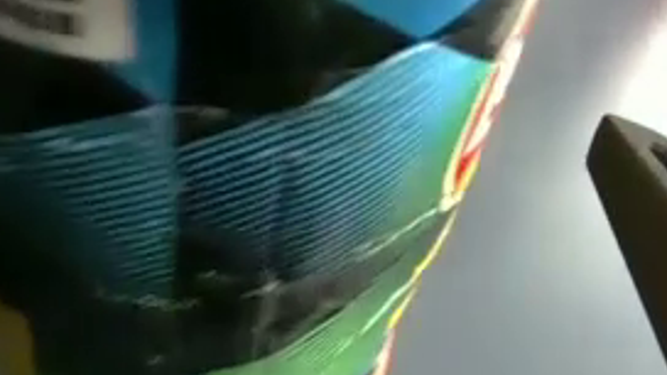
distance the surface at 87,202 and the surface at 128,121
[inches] around 0.4 inches
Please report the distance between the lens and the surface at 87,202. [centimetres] around 6.4 centimetres
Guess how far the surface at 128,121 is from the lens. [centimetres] around 5.9 centimetres
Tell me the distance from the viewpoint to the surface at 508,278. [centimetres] around 26.7 centimetres
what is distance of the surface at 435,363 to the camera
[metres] around 0.243 metres
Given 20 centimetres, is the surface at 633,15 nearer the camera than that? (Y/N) N
